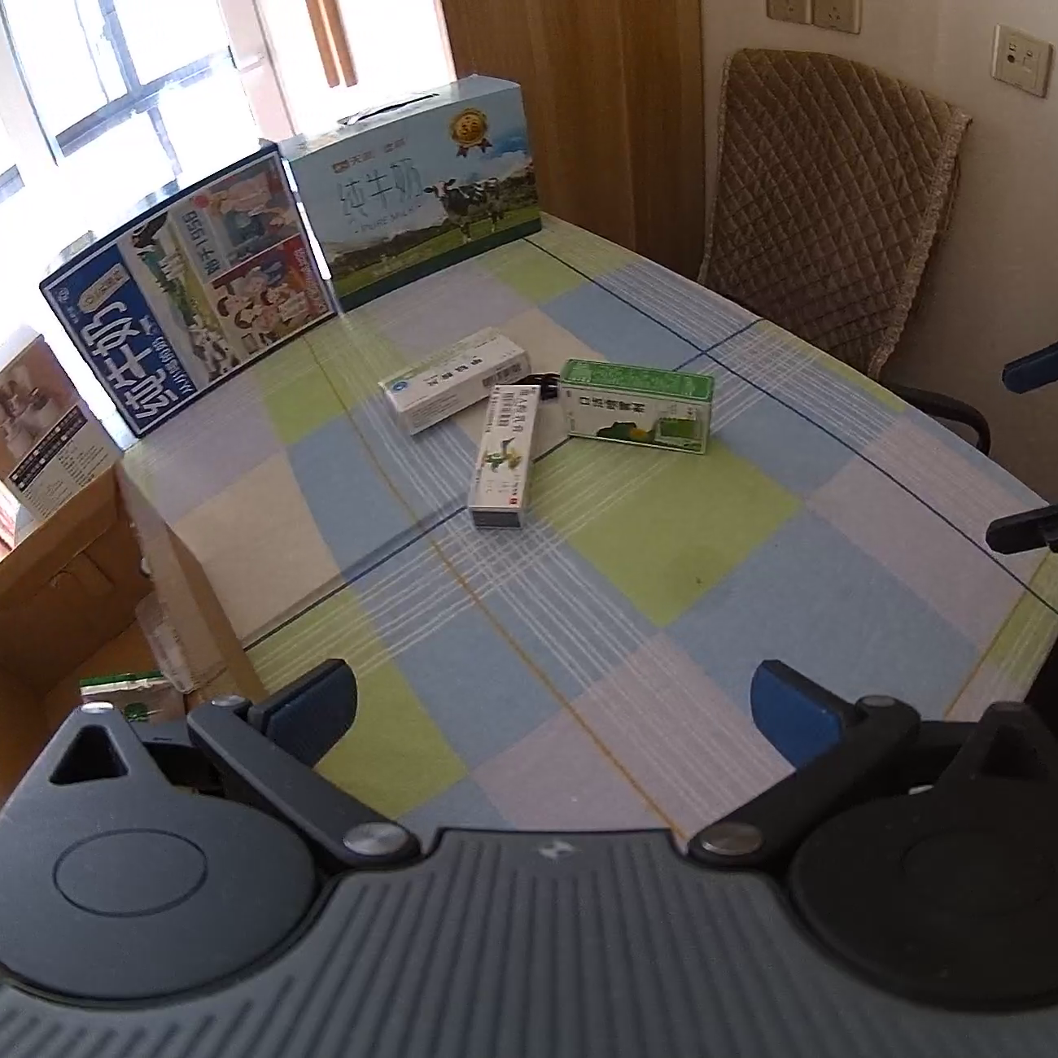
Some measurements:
Judging by the image, how wide do you think the narrow white box at column 496, row 501 is? Tell me briefly.
=> About 3.9 centimeters across.
Looking at this photo, what's the depth of the cardboard box at column 424, row 181? Tell me briefly.
=> 58.5 centimeters from the camera.
